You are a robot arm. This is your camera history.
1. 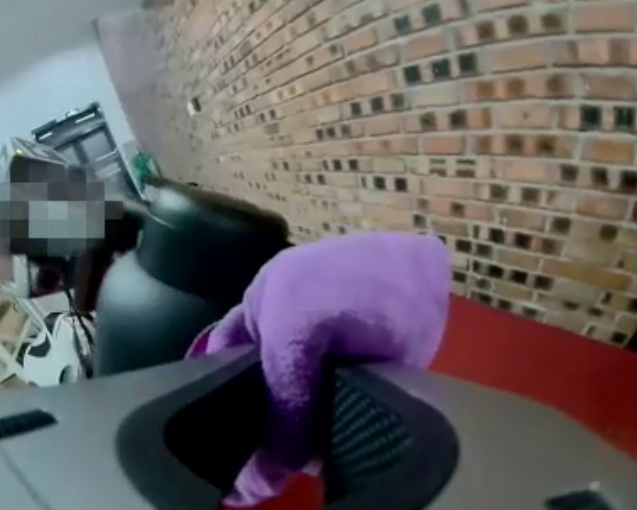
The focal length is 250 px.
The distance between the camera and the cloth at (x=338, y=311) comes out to 93 mm.
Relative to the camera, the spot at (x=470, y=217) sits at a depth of 634 mm.
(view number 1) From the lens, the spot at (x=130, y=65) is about 2213 mm away.
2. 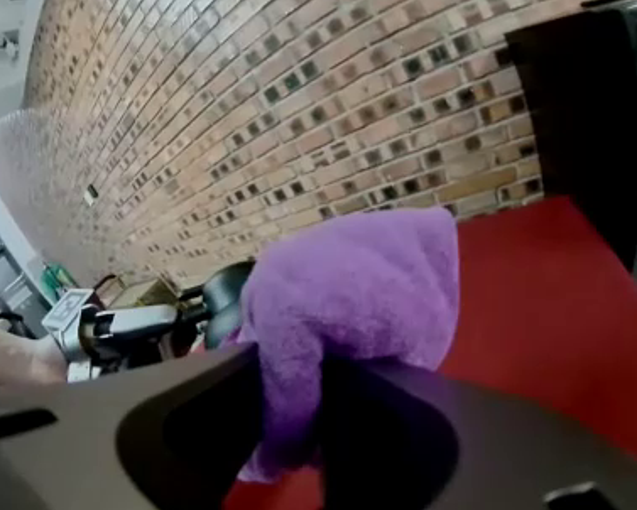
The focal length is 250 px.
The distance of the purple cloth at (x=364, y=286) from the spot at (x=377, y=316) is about 12 mm.
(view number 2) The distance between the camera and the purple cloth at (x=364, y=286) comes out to 99 mm.
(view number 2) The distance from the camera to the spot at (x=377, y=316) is 96 mm.
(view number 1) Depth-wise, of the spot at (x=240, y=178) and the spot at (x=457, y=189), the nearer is the spot at (x=457, y=189).
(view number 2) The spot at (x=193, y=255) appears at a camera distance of 1322 mm.
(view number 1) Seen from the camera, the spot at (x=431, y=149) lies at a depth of 601 mm.
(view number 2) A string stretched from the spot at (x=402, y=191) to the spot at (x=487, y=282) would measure 443 mm.
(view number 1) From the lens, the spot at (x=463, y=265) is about 741 mm away.
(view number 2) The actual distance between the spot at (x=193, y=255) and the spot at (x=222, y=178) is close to 612 mm.
